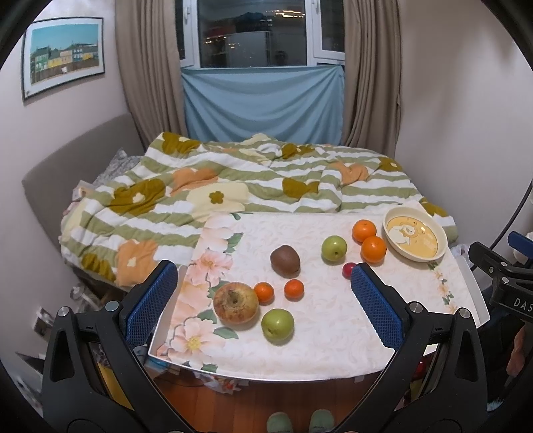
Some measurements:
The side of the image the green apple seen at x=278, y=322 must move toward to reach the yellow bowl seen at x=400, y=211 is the right.
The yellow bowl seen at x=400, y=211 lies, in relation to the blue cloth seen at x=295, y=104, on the right side of it in the image.
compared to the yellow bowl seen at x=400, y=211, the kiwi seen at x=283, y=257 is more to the left in this shot.
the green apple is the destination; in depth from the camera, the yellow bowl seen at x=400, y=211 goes closer
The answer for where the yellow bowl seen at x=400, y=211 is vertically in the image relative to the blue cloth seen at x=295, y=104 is down.
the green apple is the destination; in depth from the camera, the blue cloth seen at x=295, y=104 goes closer
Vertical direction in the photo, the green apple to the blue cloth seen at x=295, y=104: up.
